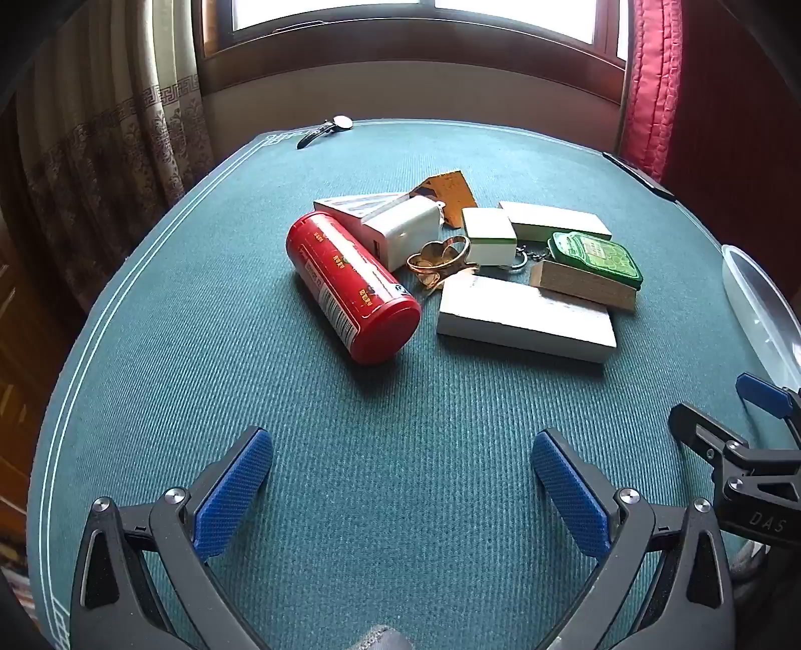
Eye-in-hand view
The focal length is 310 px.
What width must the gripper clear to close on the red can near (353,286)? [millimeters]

32 millimeters

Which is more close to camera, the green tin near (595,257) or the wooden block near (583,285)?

The wooden block

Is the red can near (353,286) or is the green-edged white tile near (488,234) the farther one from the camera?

The green-edged white tile

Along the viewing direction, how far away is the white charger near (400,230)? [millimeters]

152 millimeters

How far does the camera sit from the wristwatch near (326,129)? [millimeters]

356 millimeters

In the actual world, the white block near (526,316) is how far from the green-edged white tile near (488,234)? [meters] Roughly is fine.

0.06 meters

